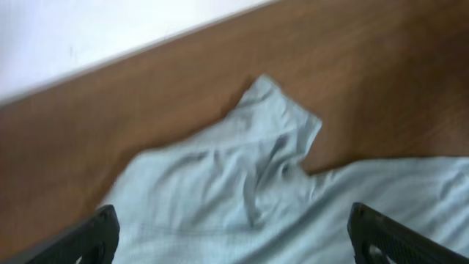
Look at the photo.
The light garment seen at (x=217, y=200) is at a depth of 24 centimeters.
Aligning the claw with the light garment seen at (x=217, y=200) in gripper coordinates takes 2 centimeters to the left and 10 centimeters down.
